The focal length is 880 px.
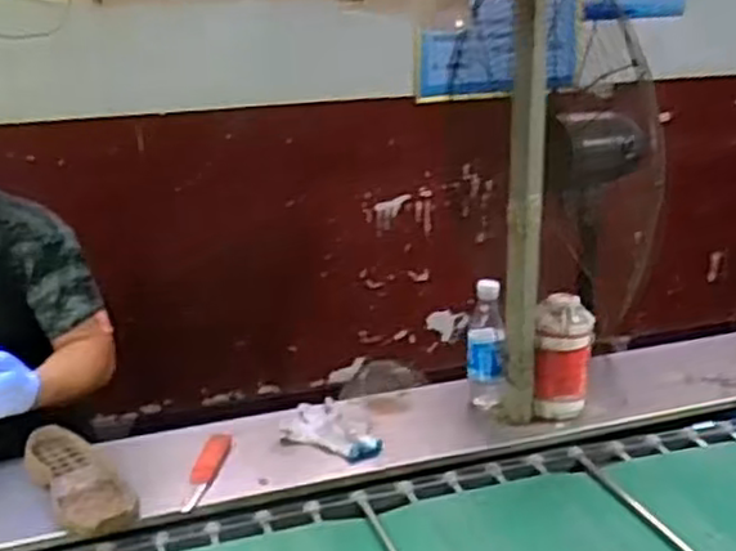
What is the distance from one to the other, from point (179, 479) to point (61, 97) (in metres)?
1.322

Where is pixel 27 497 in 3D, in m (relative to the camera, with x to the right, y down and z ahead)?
(-0.480, 0.313, 1.230)

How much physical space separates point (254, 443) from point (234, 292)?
1.423 m

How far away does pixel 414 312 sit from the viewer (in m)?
2.902

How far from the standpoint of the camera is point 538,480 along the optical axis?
1.306 metres

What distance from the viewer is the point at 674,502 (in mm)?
1253

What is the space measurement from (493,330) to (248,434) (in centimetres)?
42.0

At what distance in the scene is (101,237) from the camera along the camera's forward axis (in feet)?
8.183

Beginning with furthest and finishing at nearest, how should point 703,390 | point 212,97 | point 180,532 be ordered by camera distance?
point 212,97, point 703,390, point 180,532

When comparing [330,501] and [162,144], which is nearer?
[330,501]

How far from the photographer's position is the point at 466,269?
2.892m

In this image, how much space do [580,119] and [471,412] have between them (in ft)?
2.170

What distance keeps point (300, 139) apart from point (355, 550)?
173.1cm

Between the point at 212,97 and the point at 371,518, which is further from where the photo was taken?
the point at 212,97

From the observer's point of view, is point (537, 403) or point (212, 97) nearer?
point (537, 403)

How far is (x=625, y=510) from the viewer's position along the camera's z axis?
1233 mm

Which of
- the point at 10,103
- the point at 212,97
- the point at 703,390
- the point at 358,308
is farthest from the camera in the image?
the point at 358,308

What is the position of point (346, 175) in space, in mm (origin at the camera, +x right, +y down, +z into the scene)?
(-66, -312, 2738)

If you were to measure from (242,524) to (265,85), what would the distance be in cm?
158.3

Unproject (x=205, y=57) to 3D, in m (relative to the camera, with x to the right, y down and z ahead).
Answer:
(-0.445, -0.596, 2.389)

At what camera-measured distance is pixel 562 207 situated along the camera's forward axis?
1.777m

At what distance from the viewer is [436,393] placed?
150.7 cm

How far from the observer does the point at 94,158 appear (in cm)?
242.5
